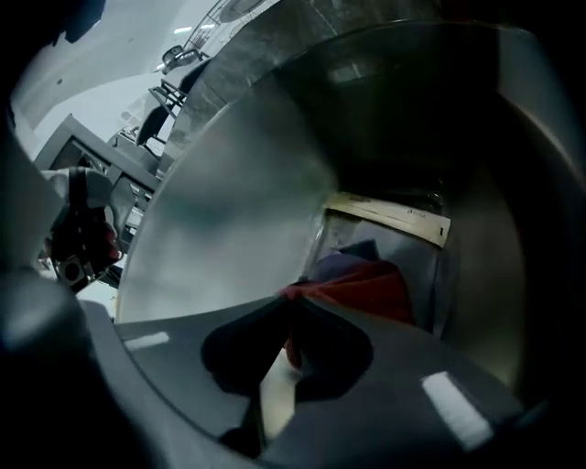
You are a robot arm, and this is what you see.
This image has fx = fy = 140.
pixel <420, 191> distance from lens ... 186 mm.
